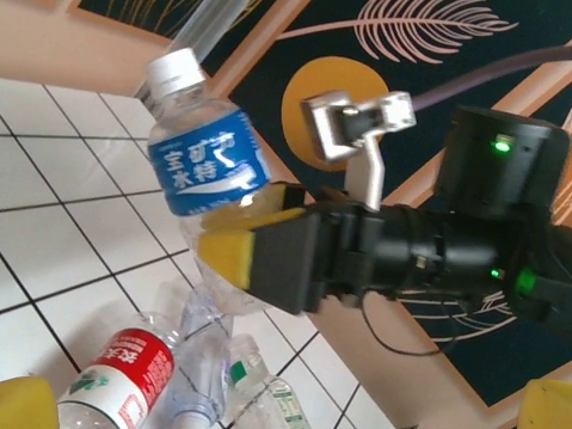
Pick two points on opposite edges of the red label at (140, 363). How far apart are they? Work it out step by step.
True size ≈ 5.9 cm
Opposite edges: (109, 339), (166, 383)
Size in the image = √((166 − 109)² + (383 − 339)²) = 72 px
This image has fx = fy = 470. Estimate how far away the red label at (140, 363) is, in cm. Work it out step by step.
Depth = focal length × true size ÷ size in the image = 470 × 5.9 ÷ 72 = 38.5 cm
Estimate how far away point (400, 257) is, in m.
0.292
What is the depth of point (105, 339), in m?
0.443
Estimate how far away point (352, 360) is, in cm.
79.4
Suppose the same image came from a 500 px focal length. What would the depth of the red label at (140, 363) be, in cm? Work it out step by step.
Depth = focal length × true size ÷ size in the image = 500 × 5.9 ÷ 72 = 41.0 cm
